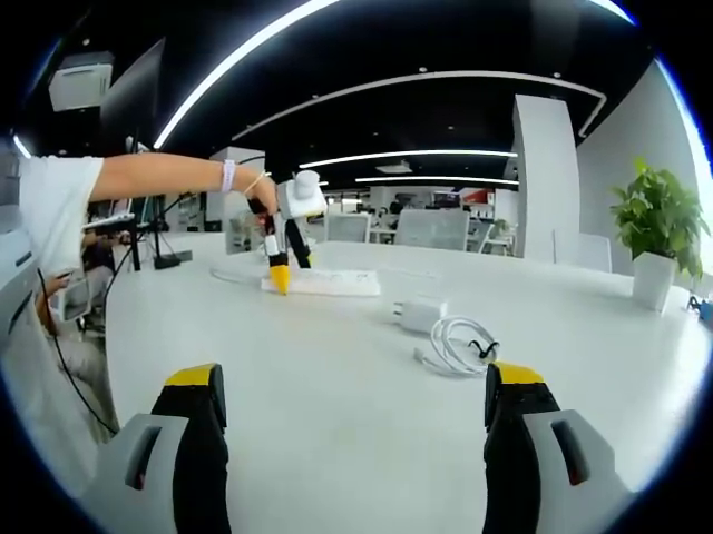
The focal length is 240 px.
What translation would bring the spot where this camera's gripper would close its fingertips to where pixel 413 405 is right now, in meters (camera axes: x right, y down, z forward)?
(0.030, 0.045, 0.017)

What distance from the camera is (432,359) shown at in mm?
205

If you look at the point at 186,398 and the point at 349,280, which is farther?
the point at 349,280

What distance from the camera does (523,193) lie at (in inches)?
90.57

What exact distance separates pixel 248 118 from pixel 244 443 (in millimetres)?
4396

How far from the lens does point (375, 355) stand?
216 mm

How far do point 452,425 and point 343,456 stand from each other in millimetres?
73

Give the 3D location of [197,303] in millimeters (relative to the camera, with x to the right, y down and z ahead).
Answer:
(-254, 59, 315)

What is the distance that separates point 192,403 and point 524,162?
3224 millimetres

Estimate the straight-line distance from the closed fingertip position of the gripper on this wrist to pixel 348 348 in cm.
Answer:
10.6

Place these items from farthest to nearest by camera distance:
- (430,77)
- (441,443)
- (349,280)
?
(430,77) → (349,280) → (441,443)

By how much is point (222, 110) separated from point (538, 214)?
15.547 ft

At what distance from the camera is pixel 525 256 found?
7.320 ft

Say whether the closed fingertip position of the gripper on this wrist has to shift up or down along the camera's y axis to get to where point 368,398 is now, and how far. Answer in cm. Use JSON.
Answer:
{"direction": "down", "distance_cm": 4.2}

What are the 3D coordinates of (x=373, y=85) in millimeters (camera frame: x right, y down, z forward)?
(225, -2282, 2316)

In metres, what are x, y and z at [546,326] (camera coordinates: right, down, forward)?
(0.283, 0.089, 0.257)

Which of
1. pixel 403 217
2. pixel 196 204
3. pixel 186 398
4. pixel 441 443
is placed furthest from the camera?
pixel 196 204

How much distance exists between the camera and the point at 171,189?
0.822 feet

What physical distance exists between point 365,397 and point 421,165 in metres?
5.117

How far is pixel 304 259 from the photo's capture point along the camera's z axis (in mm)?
469

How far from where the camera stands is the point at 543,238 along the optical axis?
6.775 feet

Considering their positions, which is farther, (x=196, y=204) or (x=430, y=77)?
(x=196, y=204)

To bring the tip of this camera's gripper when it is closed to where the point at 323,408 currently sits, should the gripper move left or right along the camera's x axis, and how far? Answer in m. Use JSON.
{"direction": "left", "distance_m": 0.034}

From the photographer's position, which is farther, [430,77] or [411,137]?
[411,137]

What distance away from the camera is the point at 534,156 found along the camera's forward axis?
1963mm

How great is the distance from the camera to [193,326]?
0.238 meters

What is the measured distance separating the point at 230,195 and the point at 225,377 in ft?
15.676
